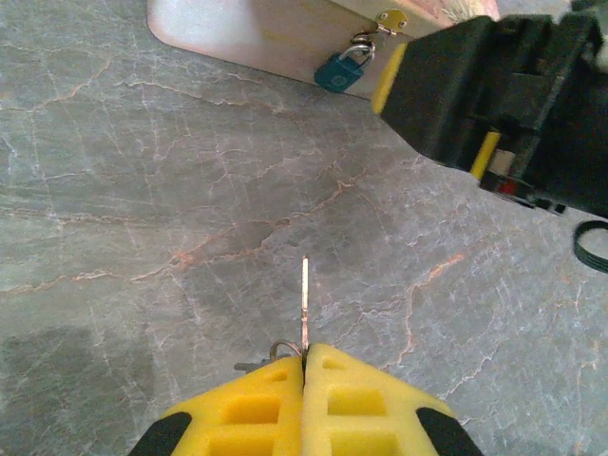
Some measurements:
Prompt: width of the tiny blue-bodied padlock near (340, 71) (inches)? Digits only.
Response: 0.9

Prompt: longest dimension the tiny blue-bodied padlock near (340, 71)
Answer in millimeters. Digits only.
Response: 45

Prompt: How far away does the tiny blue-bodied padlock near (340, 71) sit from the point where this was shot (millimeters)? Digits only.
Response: 249

